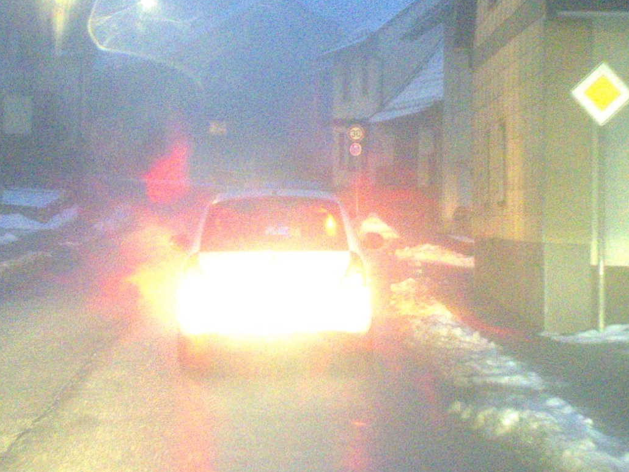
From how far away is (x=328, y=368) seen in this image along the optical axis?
15984mm

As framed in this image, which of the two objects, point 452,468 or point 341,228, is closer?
point 452,468

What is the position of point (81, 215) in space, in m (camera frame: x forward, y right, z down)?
(57.05, -6.34, -0.55)

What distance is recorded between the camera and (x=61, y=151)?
75.3m

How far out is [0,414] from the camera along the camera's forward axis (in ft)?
43.8

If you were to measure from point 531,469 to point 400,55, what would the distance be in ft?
210

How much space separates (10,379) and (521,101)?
8199 millimetres

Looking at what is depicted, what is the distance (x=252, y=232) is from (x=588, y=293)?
4.16 meters

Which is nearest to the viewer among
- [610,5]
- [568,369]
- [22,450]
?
[22,450]

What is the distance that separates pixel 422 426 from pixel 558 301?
633cm

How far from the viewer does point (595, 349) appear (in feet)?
59.8

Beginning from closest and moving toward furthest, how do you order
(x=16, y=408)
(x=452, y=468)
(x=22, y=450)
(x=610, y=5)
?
(x=452, y=468) → (x=22, y=450) → (x=16, y=408) → (x=610, y=5)

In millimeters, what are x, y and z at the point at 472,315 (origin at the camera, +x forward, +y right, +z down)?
(21682, 1630, 821)

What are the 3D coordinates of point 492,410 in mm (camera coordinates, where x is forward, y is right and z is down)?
(12780, 1087, 1057)

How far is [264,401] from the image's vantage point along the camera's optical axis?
1604 centimetres

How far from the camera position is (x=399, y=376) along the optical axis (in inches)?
615

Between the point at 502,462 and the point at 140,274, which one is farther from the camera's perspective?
the point at 140,274

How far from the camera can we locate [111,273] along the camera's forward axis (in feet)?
52.5

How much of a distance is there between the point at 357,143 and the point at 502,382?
59.6 metres

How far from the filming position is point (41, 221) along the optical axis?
56.1 meters

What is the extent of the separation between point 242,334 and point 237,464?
0.99 meters

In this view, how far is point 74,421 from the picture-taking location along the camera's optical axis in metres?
13.1

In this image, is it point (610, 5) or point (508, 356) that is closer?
point (508, 356)
